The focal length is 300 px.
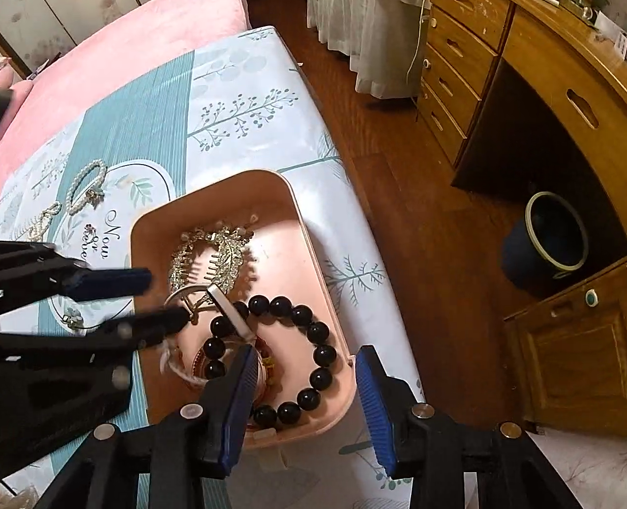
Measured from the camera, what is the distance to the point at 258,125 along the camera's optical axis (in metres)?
0.294

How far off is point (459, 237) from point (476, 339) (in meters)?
0.338

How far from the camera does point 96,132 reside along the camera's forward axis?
1.165 ft

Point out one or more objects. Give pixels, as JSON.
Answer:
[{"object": "black bead bracelet", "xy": [316, 337]}]

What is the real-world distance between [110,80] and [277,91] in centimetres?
80.7

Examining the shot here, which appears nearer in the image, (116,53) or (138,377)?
(138,377)

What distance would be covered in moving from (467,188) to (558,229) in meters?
0.372

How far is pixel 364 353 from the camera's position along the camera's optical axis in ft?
0.360

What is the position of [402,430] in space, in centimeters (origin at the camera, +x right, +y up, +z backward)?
(2.4, -4.6, -6.9)

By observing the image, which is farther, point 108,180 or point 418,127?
point 418,127

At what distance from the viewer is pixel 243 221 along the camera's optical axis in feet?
0.793

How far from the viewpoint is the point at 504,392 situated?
715mm

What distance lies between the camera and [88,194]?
0.294 meters

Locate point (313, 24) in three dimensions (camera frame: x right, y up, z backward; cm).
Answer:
(0.9, 143.5, -148.0)

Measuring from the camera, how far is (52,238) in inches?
11.23

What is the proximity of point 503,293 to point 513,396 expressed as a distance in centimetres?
33.5

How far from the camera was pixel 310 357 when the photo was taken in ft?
0.647

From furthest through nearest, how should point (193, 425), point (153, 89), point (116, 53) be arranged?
point (116, 53) > point (153, 89) > point (193, 425)
